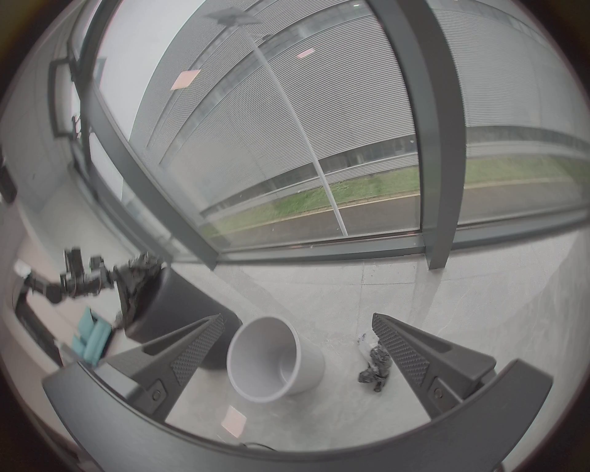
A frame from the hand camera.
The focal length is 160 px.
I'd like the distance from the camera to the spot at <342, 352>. 45.2 centimeters
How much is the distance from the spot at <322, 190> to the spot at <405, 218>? 35.2 centimeters
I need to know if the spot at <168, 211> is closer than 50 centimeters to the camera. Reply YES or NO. NO
